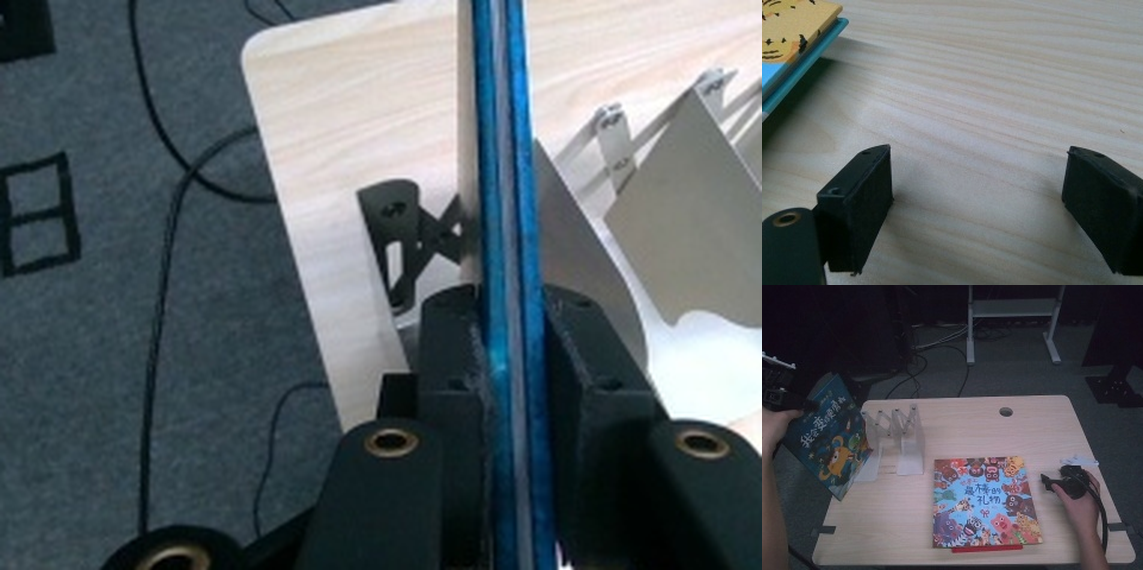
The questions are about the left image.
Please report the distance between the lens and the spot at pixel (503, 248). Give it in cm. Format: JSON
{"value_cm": 9.3}
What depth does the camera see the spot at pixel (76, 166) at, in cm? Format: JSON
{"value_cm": 119.5}
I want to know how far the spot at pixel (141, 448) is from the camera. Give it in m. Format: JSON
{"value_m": 1.016}
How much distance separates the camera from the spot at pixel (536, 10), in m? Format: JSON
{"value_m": 0.465}
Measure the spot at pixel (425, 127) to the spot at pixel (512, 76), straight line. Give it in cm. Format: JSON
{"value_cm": 33.8}
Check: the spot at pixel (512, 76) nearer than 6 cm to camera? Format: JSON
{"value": false}
